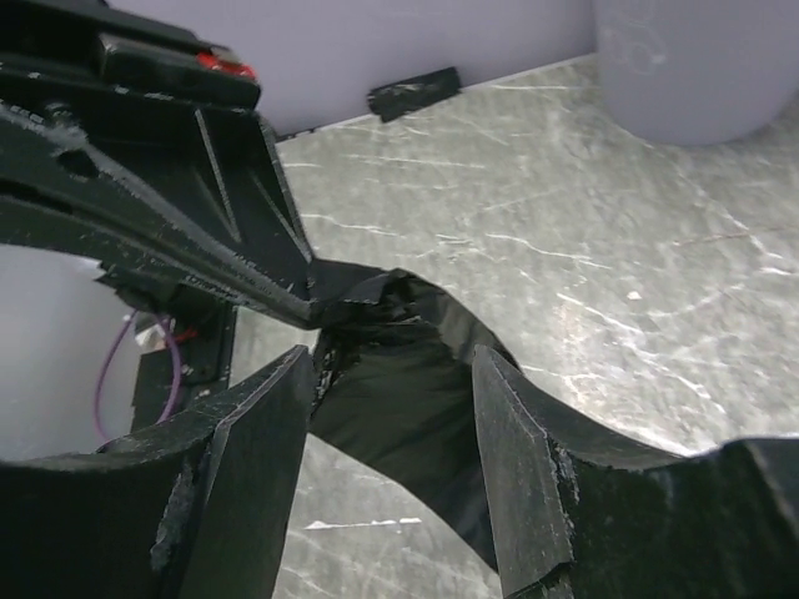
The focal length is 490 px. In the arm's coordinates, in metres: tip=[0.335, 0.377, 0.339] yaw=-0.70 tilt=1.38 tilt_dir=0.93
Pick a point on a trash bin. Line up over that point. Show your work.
Trash bin: at (697, 71)
Where the gripper would land: (503, 488)
Gap right in the picture ≈ 0.207 m
Gap up in the picture ≈ 0.322 m
Picture right, in the arm's axes = (cos(yaw), sin(yaw)) = (cos(-0.70), sin(-0.70)) = (0.765, -0.644)
Picture up, in the arm's axes = (-sin(yaw), cos(yaw)) = (0.644, 0.765)
Move = gap right * picture right + gap up * picture up = 0.207 * (0.765, -0.644) + 0.322 * (0.644, 0.765) = (0.366, 0.113) m
New position = tip + move = (0.335, 0.377) + (0.366, 0.113) = (0.701, 0.490) m
Distance to move = sqrt(0.366^2 + 0.113^2) = 0.383 m
Lined up already (within 0.02 m)? 0.383 >= 0.02, so no
